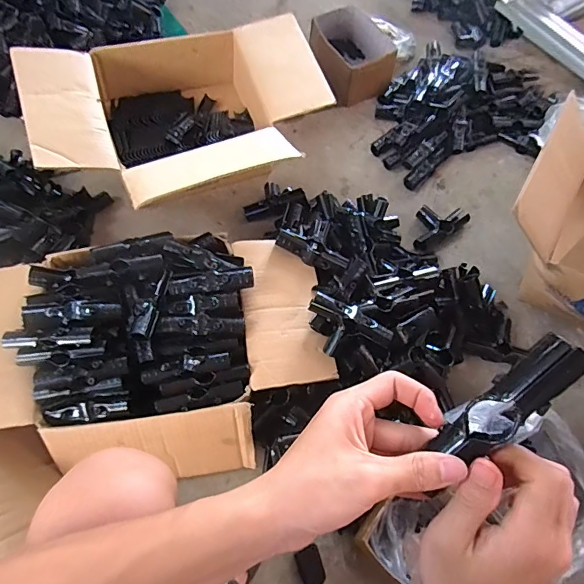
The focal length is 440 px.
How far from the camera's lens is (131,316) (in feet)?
2.142

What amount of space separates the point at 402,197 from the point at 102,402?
2.454 feet

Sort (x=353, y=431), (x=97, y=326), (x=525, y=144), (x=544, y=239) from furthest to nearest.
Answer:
(x=525, y=144) → (x=544, y=239) → (x=97, y=326) → (x=353, y=431)

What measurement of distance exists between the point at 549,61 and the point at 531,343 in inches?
32.89

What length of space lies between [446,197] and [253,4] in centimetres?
80.7

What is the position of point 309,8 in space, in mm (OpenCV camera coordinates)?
(45, -762, 1269)

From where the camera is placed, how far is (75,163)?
2.643 feet

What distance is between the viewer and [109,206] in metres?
0.941

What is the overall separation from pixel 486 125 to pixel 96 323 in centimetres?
96.5

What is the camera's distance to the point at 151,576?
246 mm

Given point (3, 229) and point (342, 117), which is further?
point (342, 117)

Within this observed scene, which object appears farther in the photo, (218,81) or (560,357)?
(218,81)

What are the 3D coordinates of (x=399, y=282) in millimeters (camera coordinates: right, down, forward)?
(182, -14, 758)

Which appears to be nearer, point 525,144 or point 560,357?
point 560,357

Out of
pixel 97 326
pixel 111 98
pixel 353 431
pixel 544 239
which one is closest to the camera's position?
pixel 353 431

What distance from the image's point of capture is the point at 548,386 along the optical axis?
0.858ft

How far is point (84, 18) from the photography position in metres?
1.039

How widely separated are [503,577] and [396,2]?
4.735ft

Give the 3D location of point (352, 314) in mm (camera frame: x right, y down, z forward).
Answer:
(92, 37, 680)

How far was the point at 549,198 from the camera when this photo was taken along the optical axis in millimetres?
799

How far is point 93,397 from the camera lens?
24.76 inches

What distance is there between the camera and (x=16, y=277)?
694 millimetres

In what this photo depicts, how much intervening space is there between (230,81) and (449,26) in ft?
2.131
